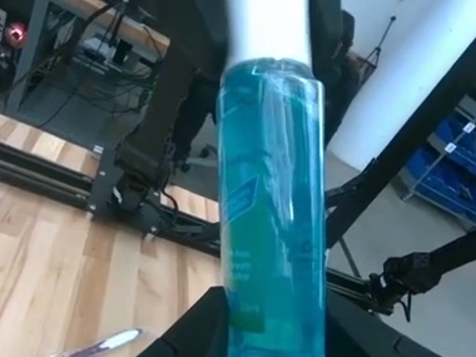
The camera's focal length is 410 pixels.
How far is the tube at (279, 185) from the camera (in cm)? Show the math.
Physical size ≈ 2.5 cm
Endpoints: (220, 186), (324, 185)
Size in the image = √((324 − 220)² + (186 − 185)²) = 104 px
Depth = focal length × physical size / size in the image = 410 × 2.5 / 104 = 9.9 cm
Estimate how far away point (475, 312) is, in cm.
348.2
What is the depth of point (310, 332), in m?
0.089
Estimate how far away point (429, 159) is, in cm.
463.5
